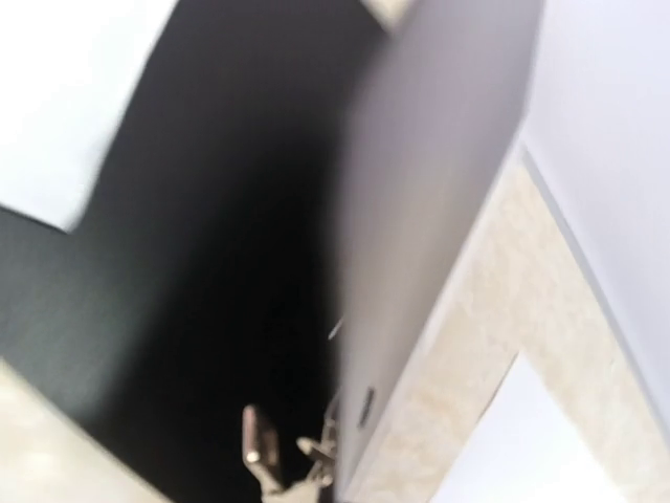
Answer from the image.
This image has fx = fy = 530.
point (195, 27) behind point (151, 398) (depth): 1.7 in
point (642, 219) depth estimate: 15.9 in
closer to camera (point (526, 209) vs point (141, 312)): Point (141, 312)
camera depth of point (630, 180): 15.5 in
